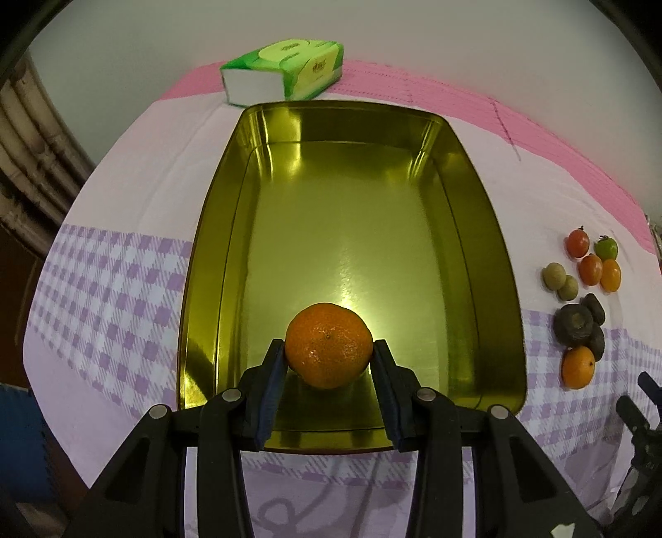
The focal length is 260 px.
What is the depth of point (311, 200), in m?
0.189
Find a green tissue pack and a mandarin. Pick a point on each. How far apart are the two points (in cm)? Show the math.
Green tissue pack: pixel (285, 68), depth ~ 18.5 cm
Mandarin: pixel (329, 345), depth ~ 10.4 cm
Difference in the image plane ~ 24.2 cm
Depth difference = 18.5 - 10.4 = 8.1 cm
Straight-line distance = sqrt(difference in the image plane**2 + depth difference**2) = sqrt(24.2**2 + 8.1**2) = 25.5 cm
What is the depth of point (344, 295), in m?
0.164
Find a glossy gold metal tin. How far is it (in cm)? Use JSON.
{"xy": [476, 231], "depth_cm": 15.8}
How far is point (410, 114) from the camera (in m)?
0.179
